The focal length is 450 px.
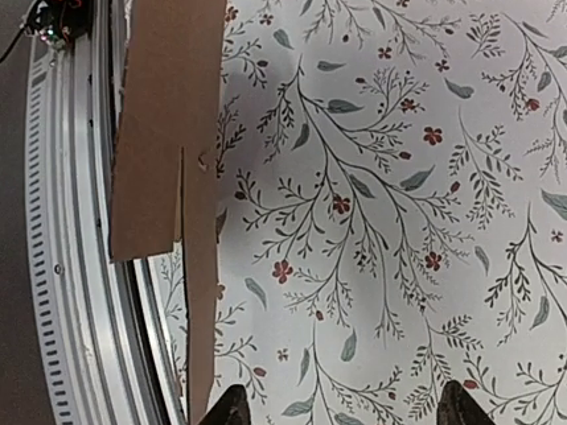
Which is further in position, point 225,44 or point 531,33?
point 225,44

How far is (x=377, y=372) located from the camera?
1.093 ft

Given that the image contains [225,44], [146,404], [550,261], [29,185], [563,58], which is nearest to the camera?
[550,261]

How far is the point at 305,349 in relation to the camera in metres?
0.35

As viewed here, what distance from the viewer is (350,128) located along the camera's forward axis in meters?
0.38

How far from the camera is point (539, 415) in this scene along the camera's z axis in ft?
0.93

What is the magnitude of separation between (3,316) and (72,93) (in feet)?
0.93

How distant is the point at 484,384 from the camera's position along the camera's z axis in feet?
1.00

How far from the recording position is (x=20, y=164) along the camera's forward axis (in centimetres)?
50.9

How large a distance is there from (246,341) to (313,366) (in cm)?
6.1

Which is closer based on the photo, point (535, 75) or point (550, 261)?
point (550, 261)

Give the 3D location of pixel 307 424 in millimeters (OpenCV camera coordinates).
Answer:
(16, 173, 341)

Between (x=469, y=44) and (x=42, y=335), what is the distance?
1.734 ft

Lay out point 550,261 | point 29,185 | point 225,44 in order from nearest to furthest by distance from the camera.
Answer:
point 550,261, point 225,44, point 29,185

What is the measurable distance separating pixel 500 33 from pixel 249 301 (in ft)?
1.08

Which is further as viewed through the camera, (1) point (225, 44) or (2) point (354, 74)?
(1) point (225, 44)

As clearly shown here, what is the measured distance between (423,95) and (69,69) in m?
0.43

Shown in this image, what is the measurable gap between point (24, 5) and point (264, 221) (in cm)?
57.0

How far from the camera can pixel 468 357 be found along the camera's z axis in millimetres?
313

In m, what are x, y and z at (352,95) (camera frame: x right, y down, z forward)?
(0.060, -0.104, 0.388)

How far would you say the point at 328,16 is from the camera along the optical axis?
41.5 cm

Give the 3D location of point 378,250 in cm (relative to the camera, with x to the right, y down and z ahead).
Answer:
(7.5, 3.0, 35.3)

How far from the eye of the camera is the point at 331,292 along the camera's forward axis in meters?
0.36
